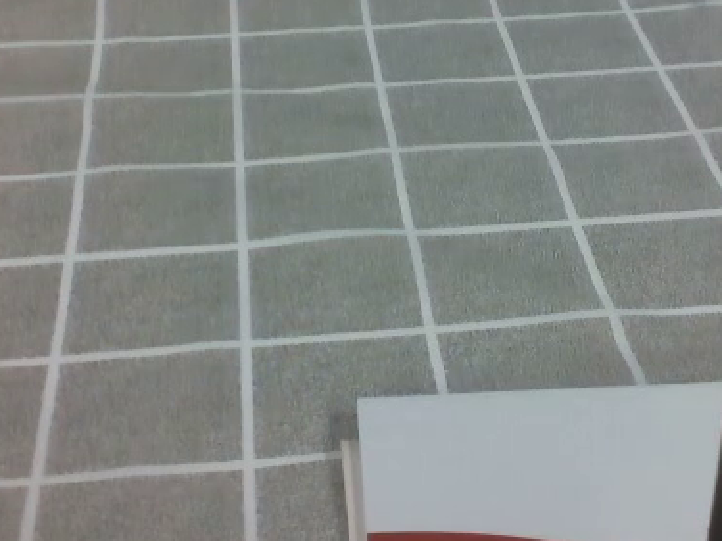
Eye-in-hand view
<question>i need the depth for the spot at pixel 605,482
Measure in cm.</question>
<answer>26.5</answer>
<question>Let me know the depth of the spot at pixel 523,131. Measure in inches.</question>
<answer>14.7</answer>
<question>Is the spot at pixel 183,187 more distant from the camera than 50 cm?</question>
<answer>No</answer>
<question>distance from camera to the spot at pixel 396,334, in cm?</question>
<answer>30.7</answer>
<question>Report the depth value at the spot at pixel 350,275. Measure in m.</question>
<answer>0.324</answer>
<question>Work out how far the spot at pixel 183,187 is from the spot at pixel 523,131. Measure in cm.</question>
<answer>11.0</answer>
